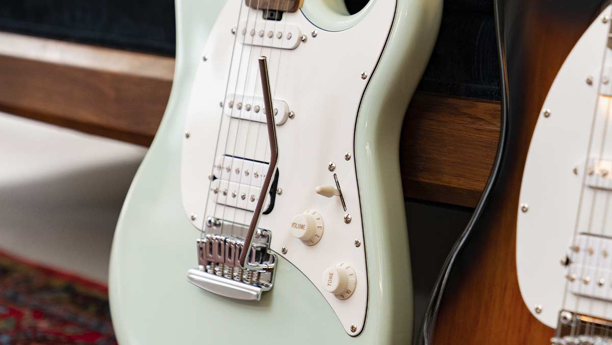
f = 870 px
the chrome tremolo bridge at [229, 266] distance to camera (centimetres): 80.2
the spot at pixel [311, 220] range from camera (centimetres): 76.3
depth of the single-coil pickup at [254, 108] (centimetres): 81.5
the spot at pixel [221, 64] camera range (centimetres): 85.1
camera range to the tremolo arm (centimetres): 77.0
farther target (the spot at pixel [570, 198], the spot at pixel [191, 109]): spot at pixel [191, 109]
